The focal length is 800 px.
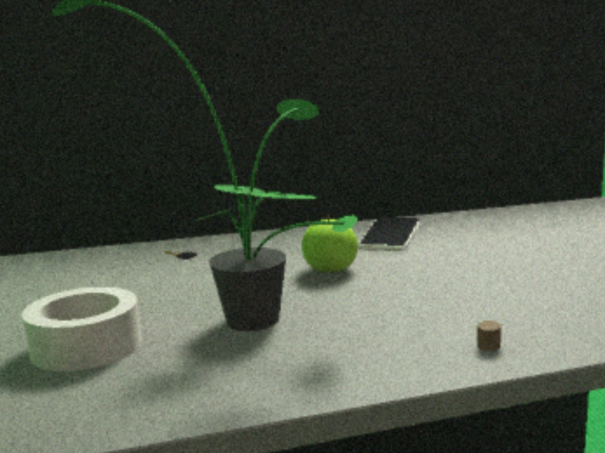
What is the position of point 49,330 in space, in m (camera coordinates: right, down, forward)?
(-0.242, 0.103, 0.844)

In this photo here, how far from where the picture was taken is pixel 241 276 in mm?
886

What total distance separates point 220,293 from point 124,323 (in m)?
0.105

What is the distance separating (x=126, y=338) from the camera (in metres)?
0.874

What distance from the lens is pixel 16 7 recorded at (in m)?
1.359

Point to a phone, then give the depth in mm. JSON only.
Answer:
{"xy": [389, 234], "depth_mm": 1210}

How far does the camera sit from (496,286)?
998 mm

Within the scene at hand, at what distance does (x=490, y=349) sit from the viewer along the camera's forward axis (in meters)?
0.821

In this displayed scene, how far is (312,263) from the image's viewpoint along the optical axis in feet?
3.492

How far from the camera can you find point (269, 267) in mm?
892

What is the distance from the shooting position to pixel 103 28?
1.388m

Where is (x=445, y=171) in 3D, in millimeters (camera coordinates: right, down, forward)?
(282, -109, 1562)
